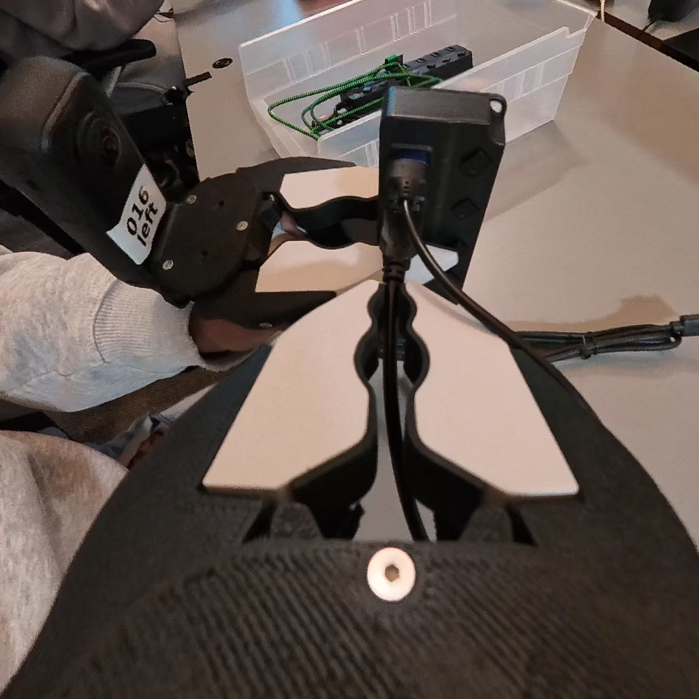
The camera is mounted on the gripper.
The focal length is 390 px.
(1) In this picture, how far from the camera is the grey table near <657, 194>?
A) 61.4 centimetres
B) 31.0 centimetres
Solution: B
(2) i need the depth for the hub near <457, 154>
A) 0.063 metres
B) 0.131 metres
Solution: B
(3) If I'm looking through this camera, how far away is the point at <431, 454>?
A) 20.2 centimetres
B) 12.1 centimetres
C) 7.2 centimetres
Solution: C
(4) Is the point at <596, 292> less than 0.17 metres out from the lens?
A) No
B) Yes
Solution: A
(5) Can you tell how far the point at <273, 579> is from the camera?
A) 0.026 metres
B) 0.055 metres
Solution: B
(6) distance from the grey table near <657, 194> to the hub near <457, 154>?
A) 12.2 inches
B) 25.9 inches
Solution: A
